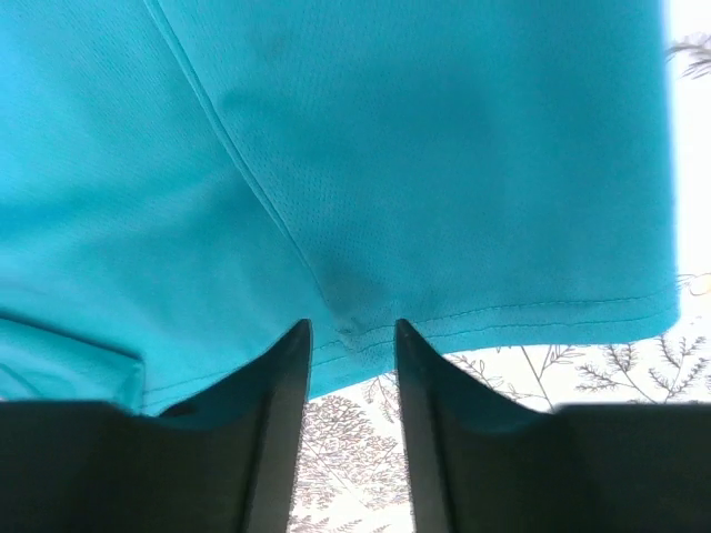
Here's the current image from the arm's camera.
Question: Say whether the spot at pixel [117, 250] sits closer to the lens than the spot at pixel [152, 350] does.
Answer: Yes.

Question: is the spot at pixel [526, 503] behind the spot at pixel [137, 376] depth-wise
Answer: No.

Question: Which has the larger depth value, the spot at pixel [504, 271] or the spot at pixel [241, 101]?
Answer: The spot at pixel [504, 271].

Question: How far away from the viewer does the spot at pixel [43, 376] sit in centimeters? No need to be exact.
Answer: 19 centimeters.

